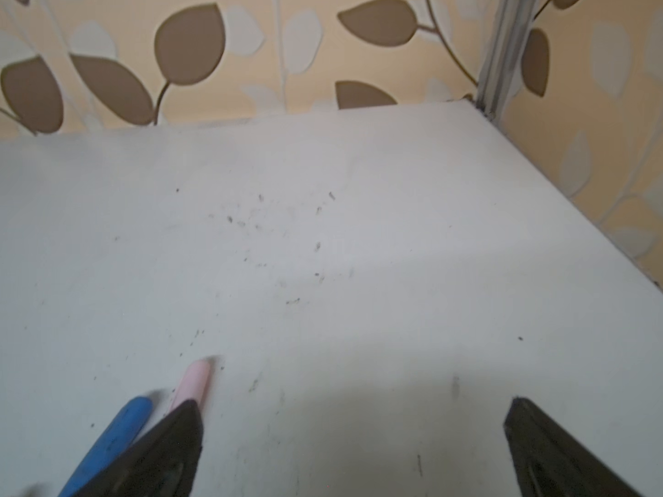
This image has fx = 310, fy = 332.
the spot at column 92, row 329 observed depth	224 mm.
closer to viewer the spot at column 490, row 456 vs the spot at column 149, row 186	The spot at column 490, row 456.
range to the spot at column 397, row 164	339 mm.
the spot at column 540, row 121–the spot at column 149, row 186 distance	487 mm.
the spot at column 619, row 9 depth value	276 mm.
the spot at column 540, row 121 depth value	392 mm.
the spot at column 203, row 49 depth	420 mm.
